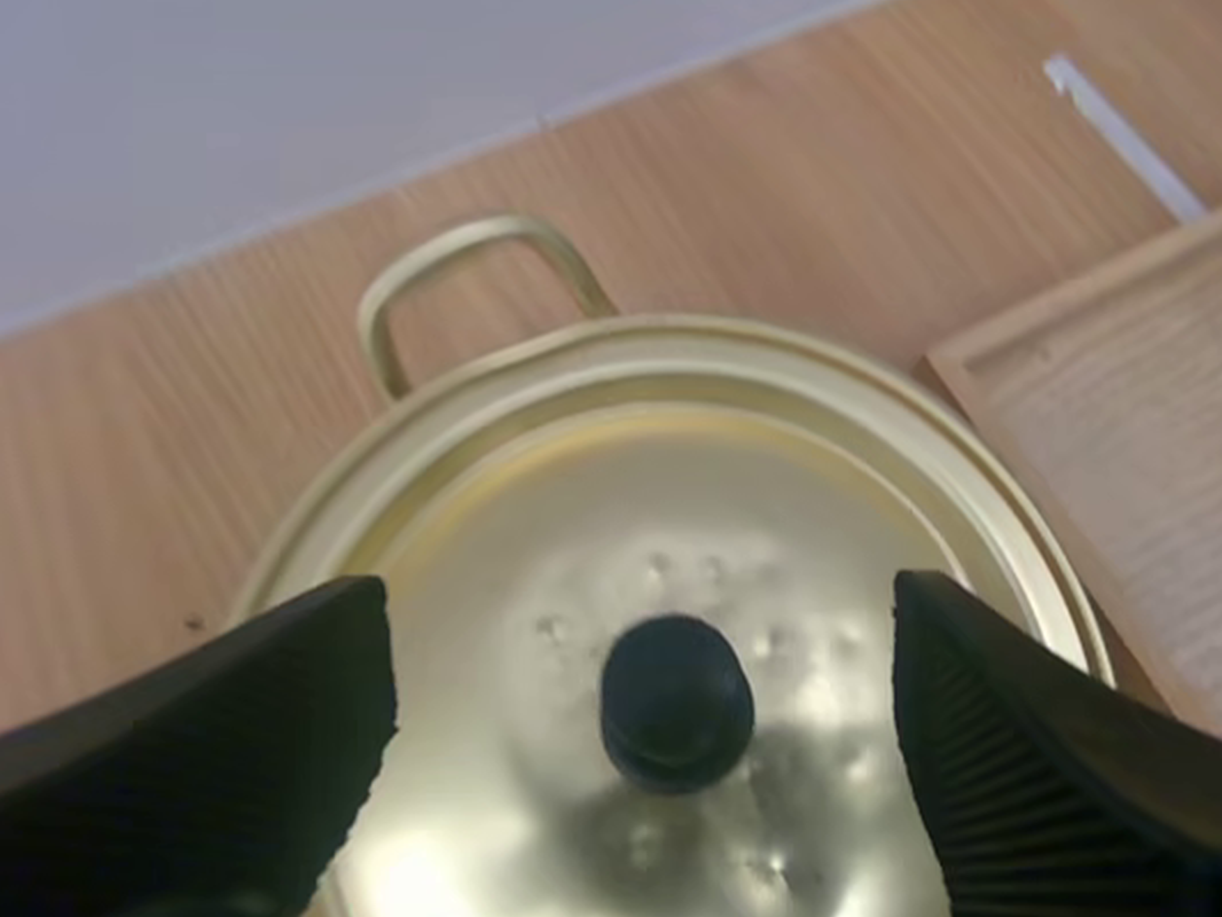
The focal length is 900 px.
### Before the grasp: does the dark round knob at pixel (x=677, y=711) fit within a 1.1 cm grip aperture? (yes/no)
no

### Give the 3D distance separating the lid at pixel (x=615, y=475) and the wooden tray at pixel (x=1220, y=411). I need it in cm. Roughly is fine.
19 cm

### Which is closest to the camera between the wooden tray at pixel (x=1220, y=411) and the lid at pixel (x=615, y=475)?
the lid

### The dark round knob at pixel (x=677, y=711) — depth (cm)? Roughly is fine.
14 cm

